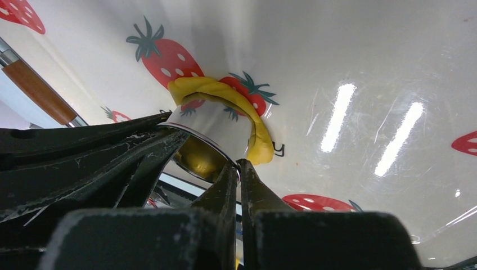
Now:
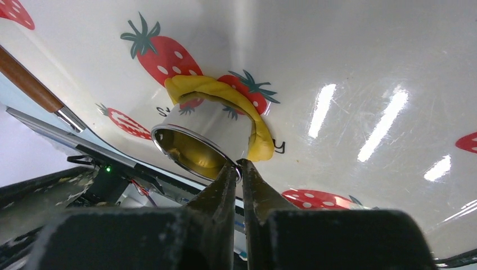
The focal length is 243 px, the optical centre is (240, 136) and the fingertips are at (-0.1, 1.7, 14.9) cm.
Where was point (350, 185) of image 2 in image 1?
[349, 190]
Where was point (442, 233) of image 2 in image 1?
[443, 240]
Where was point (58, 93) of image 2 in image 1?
[66, 98]
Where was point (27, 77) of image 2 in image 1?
[41, 90]
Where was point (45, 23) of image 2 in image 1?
[54, 26]
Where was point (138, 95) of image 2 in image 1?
[142, 98]
